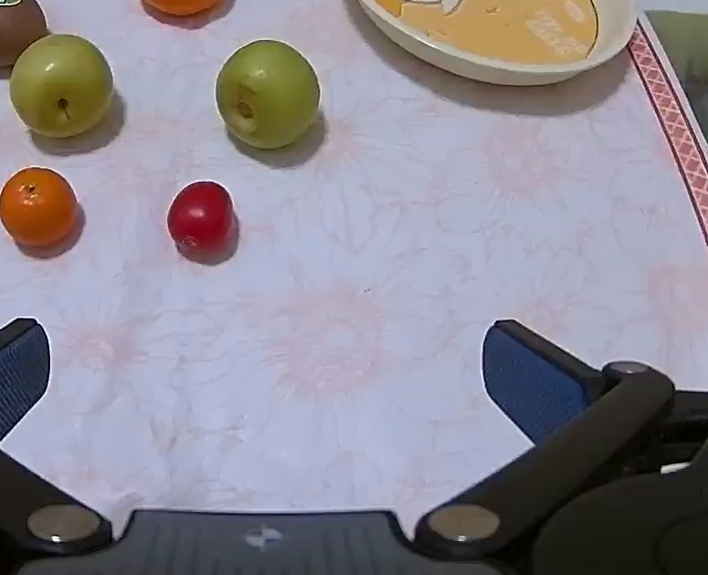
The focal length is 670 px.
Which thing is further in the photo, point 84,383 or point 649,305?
point 649,305

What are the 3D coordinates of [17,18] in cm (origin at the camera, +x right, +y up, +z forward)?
(-18.7, 14.6, 32.5)

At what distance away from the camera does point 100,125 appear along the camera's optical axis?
0.337 meters

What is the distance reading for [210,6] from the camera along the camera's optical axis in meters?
0.387

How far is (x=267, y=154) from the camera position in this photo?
0.341m

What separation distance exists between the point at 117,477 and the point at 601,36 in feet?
1.222

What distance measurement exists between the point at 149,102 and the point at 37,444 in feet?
0.629

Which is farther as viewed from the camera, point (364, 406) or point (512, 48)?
point (512, 48)

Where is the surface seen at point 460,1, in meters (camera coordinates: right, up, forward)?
(0.072, 0.180, 0.407)

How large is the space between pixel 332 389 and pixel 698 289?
0.198 metres

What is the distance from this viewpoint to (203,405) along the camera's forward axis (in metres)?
0.278

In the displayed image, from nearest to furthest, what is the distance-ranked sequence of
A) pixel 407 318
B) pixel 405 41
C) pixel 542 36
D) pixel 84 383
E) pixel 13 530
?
pixel 13 530 → pixel 84 383 → pixel 407 318 → pixel 405 41 → pixel 542 36

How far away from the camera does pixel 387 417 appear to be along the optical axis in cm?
28.6

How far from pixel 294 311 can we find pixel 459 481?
10.5cm

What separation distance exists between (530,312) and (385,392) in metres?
0.080

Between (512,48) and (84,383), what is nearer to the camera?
(84,383)

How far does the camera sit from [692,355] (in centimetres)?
31.2

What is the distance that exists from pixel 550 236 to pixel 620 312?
5.3cm

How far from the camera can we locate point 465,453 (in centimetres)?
28.2

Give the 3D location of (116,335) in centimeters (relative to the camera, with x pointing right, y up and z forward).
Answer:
(-10.3, -2.3, 28.7)

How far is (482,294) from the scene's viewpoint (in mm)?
319

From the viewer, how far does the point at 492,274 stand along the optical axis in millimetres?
324

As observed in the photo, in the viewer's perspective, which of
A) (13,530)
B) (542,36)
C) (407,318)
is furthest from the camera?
(542,36)
